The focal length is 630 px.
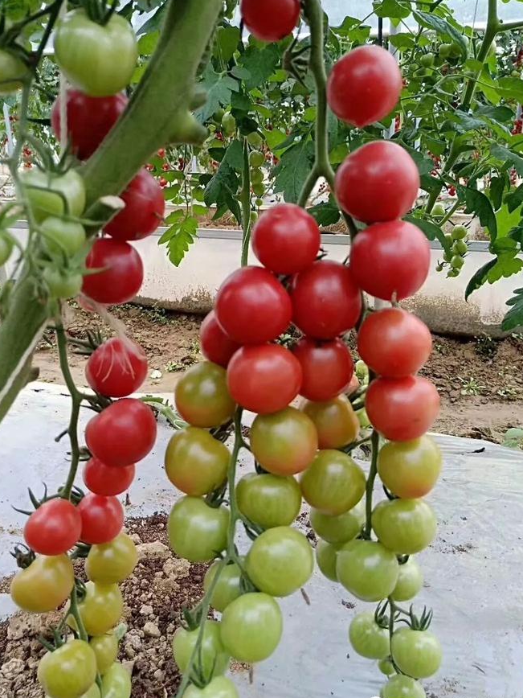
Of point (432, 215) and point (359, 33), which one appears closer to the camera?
point (359, 33)

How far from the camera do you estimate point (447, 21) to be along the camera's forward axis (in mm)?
1024

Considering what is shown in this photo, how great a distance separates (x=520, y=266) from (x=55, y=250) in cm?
111

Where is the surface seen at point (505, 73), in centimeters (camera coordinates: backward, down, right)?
(-282, -122, 108)

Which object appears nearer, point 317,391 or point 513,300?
point 317,391

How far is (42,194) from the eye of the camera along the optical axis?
24 cm

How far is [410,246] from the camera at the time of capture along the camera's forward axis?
35 cm

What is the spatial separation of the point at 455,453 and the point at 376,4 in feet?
3.34

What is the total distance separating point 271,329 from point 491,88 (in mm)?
769

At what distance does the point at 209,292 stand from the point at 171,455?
3.20 m

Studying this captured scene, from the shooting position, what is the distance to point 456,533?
1228 mm

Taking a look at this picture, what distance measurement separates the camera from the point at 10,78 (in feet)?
0.88

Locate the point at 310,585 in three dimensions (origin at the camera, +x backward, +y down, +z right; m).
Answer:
(-1.07, 0.40, 0.08)

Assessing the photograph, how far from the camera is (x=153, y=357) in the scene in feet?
10.3

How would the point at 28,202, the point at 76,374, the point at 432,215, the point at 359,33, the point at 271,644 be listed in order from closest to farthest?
the point at 28,202 < the point at 271,644 < the point at 359,33 < the point at 432,215 < the point at 76,374

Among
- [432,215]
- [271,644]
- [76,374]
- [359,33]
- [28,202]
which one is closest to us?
[28,202]

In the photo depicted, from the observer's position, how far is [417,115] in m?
1.00

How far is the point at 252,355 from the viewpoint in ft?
1.19

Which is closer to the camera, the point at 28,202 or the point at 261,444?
the point at 28,202

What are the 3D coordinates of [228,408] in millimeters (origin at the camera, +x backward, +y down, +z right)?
(-416, 39, -22)

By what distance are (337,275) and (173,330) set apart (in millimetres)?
3166

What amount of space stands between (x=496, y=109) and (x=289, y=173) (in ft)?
1.13

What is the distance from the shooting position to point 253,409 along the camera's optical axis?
371 mm
